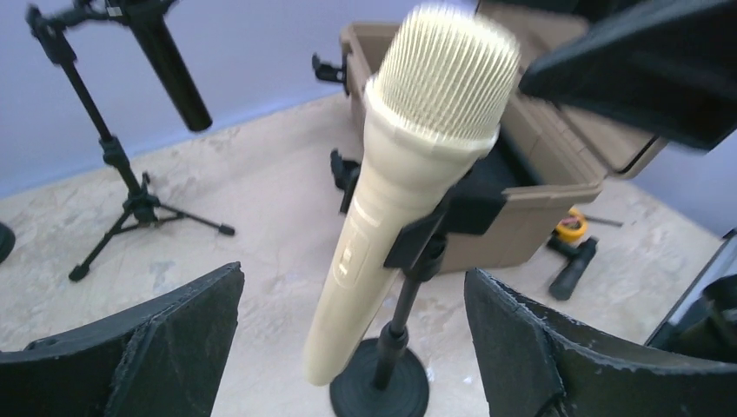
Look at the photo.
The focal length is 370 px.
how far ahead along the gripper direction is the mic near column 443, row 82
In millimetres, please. ~22 mm.
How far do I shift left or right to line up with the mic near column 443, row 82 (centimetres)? Right by 2.9 cm.
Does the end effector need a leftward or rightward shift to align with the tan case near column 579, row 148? Right.
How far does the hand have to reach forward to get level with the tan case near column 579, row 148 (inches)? ~10.9 in.
